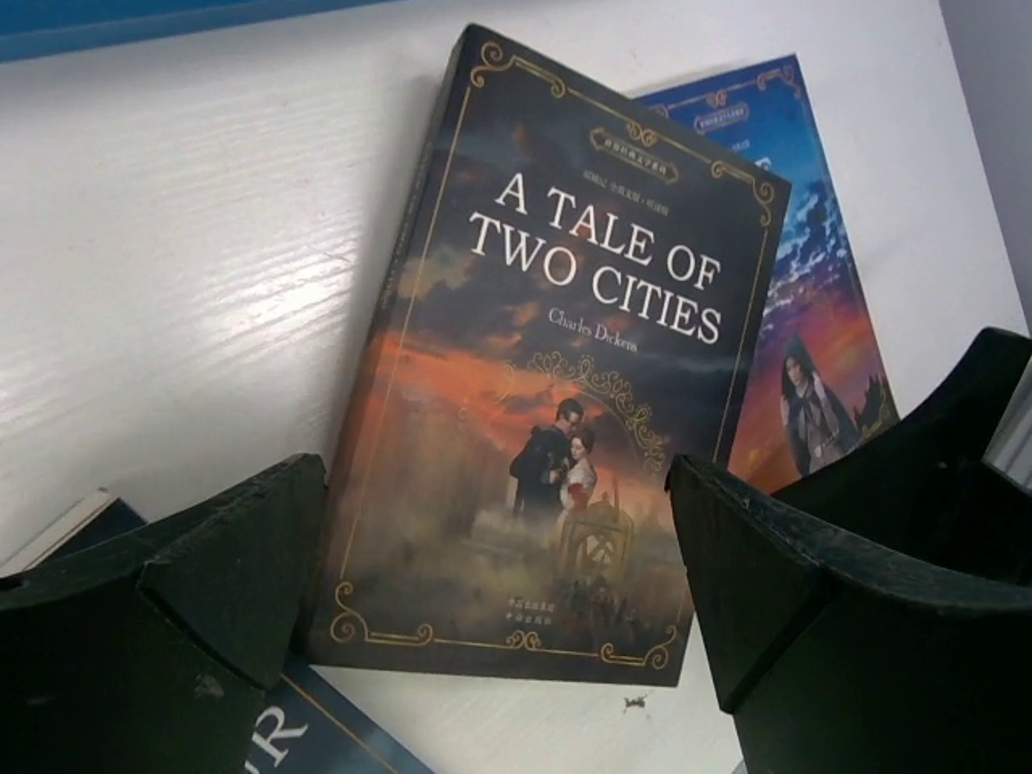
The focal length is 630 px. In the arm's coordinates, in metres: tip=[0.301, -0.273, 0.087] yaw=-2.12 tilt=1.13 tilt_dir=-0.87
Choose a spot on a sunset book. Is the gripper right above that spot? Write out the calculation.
Sunset book: pixel (568, 318)
Where the gripper would land: (410, 470)
Error right in the image ≈ 0.052 m
Error up in the image ≈ 0.052 m
Image right, in the arm's axes = (cos(yaw), sin(yaw)) = (cos(-2.12), sin(-2.12)) = (-0.522, -0.853)
Image up, in the arm's axes = (-sin(yaw), cos(yaw)) = (0.853, -0.522)
Move = error right · image right + error up · image up = 0.052 · (-0.522, -0.853) + 0.052 · (0.853, -0.522) = (0.017, -0.072) m
New position = tip + move = (0.301, -0.273) + (0.017, -0.072) = (0.318, -0.345) m
Length of the move = √(0.017² + (-0.072)²) = 0.074 m
Lined up (within 0.02 m)? 0.074 ≥ 0.02, so no
